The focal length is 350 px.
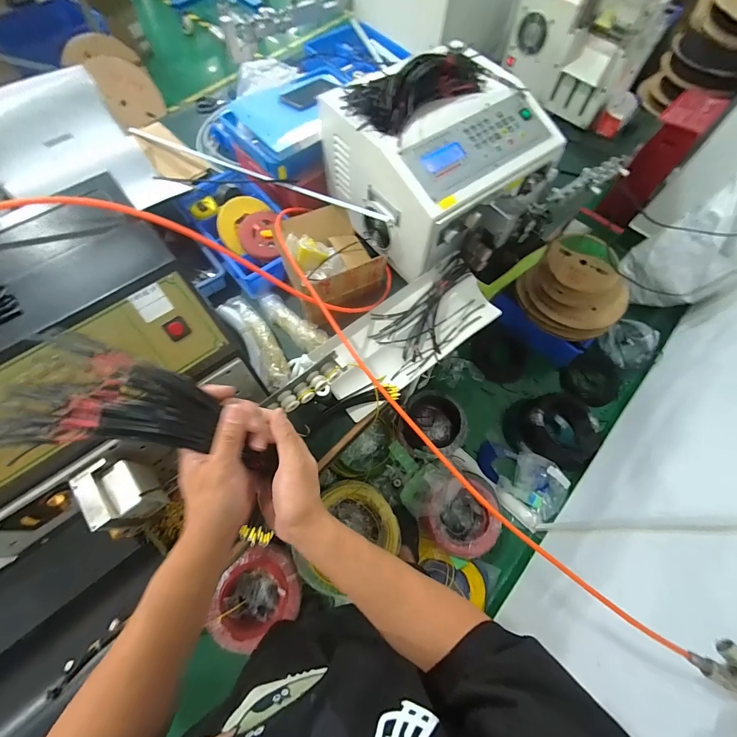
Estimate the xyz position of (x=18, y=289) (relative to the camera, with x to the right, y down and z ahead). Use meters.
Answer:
(-0.455, -0.103, 0.457)

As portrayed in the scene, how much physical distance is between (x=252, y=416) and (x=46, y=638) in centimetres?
58.7

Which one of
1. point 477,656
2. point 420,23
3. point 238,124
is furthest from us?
point 420,23

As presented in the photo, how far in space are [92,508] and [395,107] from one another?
0.85 meters

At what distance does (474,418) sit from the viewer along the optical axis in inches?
62.65

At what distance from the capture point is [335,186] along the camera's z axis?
920mm

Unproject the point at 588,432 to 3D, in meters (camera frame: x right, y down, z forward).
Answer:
(0.913, 0.267, 1.458)

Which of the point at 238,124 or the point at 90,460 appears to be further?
the point at 238,124

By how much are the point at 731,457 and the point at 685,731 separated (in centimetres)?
56.0

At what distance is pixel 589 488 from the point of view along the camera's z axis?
1233 millimetres

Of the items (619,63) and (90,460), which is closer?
(90,460)

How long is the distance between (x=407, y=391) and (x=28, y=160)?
133.0cm

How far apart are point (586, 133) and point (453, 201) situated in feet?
3.21

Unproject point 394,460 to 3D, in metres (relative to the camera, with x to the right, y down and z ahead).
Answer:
(0.112, 0.390, 1.497)

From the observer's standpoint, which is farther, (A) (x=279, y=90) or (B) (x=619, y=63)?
(B) (x=619, y=63)

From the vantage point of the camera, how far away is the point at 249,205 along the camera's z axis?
90.7cm

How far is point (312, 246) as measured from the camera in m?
0.79

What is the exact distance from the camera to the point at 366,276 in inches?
30.60

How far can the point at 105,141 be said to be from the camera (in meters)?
0.99

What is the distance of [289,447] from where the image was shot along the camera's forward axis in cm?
35.9

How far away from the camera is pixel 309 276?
774mm

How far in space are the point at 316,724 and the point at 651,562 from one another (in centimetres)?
83.3

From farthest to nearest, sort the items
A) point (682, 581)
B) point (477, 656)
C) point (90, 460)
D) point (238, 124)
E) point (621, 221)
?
point (621, 221) > point (238, 124) > point (682, 581) > point (90, 460) > point (477, 656)
